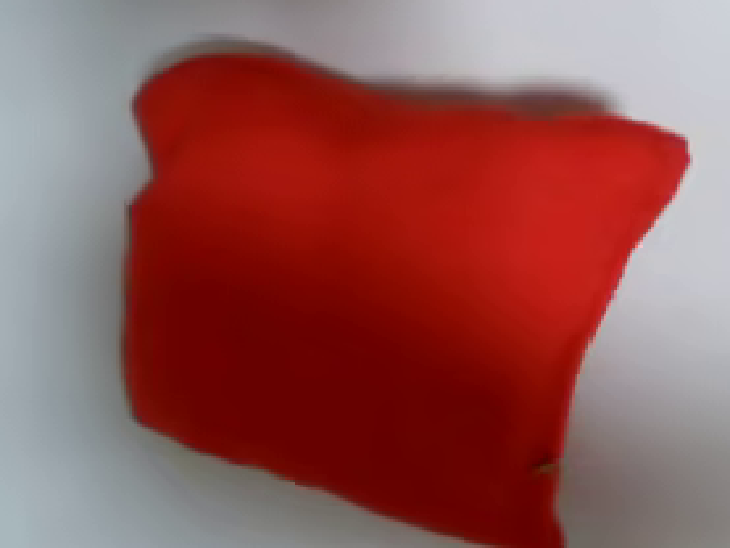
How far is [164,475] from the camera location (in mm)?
201

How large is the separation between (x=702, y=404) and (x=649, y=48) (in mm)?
66

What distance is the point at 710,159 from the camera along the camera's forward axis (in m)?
0.141

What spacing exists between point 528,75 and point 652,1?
0.073 feet

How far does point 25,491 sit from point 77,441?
0.070 feet

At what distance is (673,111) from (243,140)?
69 mm

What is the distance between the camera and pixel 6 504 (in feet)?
0.709

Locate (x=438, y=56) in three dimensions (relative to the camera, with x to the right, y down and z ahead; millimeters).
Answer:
(12, -35, 144)

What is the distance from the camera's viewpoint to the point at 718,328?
0.154m

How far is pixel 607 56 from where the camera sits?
5.41 inches

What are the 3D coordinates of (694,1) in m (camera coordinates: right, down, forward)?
(0.049, -0.041, 0.130)

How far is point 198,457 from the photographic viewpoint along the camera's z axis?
196 mm

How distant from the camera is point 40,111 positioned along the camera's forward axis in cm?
16.6

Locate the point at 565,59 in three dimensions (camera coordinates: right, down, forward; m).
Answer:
(0.031, -0.034, 0.139)

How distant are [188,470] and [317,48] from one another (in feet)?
0.315

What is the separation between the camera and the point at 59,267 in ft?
0.597

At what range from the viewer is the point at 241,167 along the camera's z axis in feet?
0.497
